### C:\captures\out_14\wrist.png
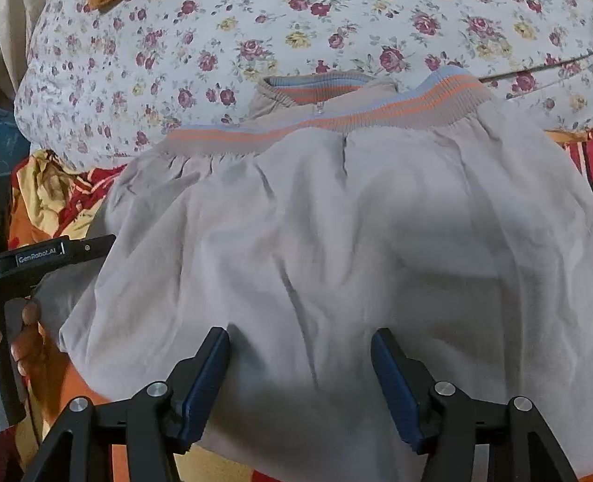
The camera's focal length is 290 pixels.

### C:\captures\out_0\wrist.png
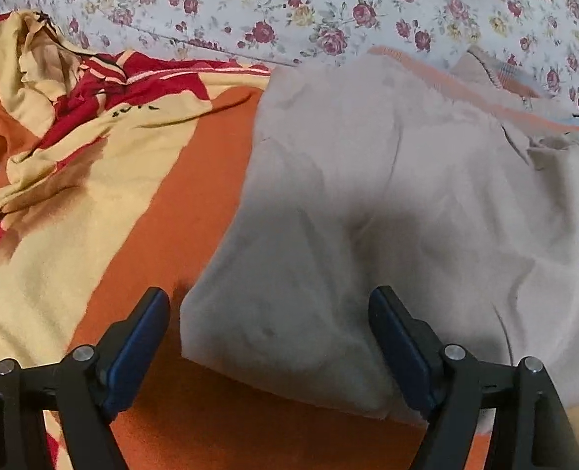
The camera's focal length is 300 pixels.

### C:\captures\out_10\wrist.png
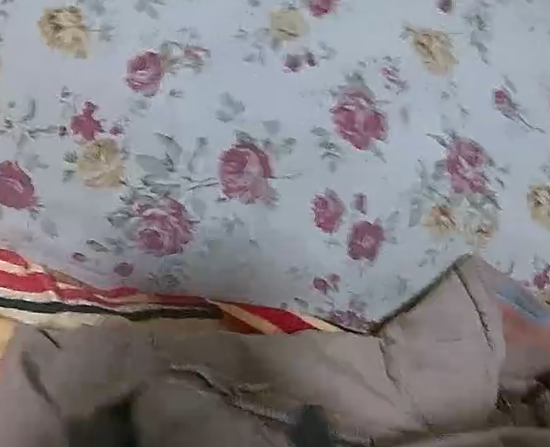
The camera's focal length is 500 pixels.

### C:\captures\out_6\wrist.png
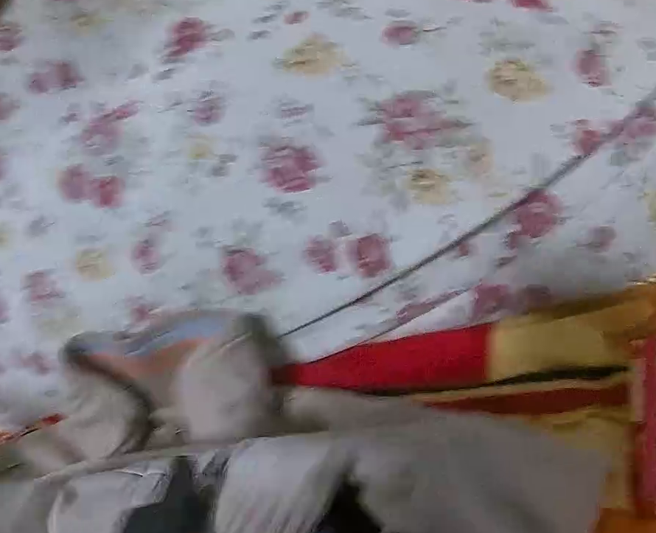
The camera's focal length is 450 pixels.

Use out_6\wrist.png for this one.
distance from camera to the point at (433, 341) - 231 millimeters.
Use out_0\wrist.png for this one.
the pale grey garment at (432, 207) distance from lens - 128 millimeters.
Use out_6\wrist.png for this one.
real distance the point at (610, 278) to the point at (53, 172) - 337 millimeters.
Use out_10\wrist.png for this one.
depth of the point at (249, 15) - 210 millimeters.
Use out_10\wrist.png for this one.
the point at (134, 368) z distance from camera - 174 millimeters.
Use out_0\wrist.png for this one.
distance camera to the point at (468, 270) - 113 millimeters.
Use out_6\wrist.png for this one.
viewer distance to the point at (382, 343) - 240 millimeters.
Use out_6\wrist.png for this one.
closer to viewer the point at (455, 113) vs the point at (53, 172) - The point at (455, 113).
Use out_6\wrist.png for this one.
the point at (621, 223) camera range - 196 millimeters.
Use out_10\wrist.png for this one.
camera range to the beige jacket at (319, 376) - 215 millimeters.
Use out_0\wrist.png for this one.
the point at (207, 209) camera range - 162 millimeters.
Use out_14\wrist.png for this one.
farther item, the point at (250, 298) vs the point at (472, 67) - The point at (472, 67).
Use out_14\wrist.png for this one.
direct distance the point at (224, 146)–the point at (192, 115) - 131 millimeters.
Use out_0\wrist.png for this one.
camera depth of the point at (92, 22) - 264 millimeters.
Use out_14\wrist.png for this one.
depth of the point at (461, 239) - 113 millimeters.
